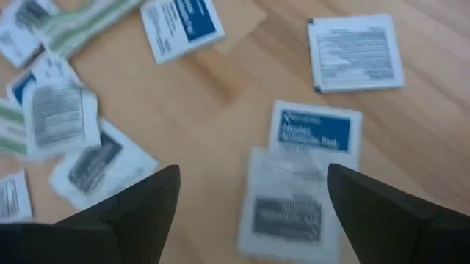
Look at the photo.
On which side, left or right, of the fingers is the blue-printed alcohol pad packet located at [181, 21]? Left
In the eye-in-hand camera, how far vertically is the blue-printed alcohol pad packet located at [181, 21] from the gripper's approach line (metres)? Up by 0.070m
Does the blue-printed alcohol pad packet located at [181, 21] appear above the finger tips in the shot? Yes
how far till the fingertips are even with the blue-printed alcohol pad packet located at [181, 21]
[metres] 0.083m
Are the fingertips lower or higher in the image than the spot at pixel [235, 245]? Higher
